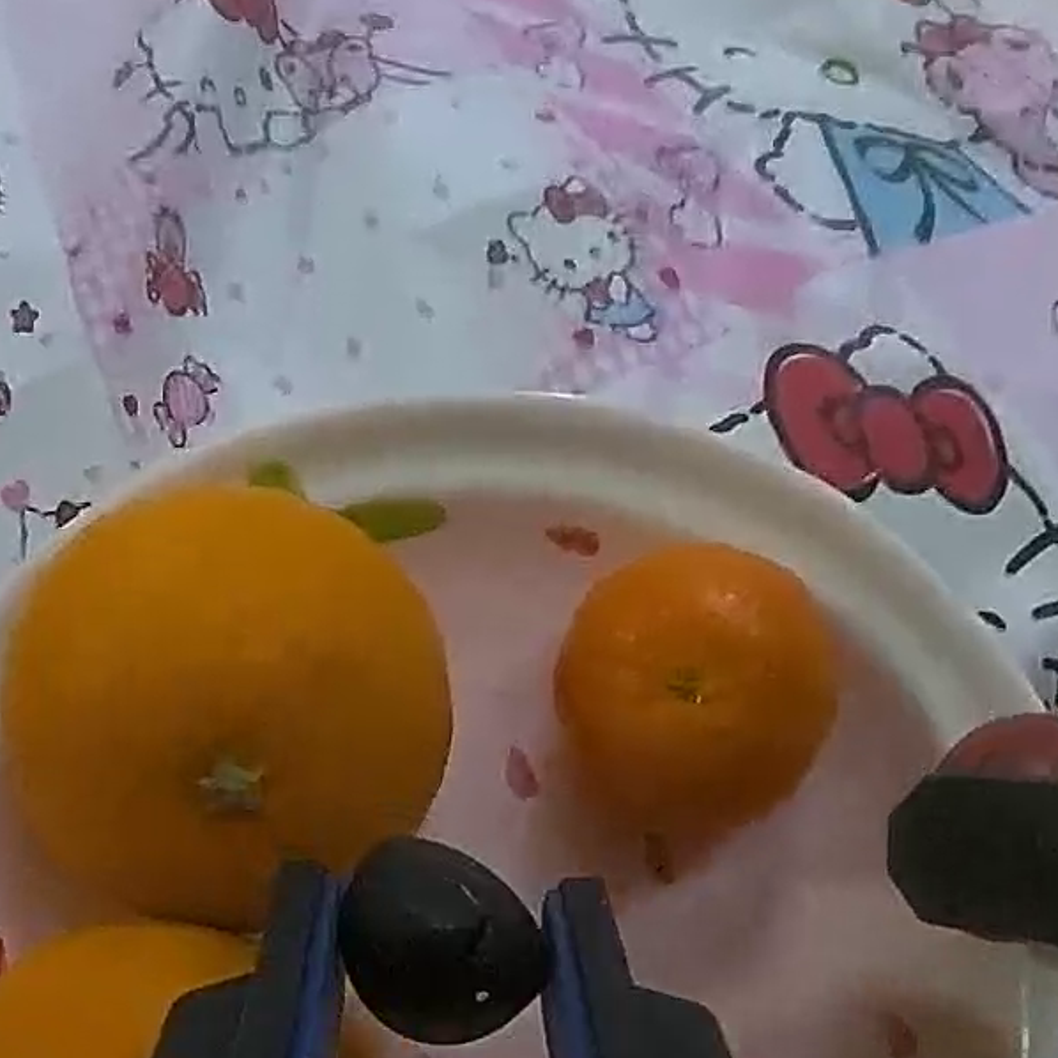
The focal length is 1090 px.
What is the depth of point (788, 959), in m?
0.165
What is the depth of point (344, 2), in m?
0.230
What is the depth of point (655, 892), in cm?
17.2
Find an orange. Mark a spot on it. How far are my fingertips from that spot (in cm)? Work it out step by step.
Where the fingertips would meet: at (434, 916), depth ≈ 13.1 cm
Orange: at (229, 682), depth ≈ 13.0 cm
Ahead = object depth − fingertip depth = 13.0 − 13.1 = -0.1 cm
Right of the fingertips ≈ -2.5 cm
Down from the fingertips ≈ -2.9 cm
Distance = √(ahead² + right² + down²) = √((-0.1)² + (-2.5)² + (-2.9)²) = 3.8 cm
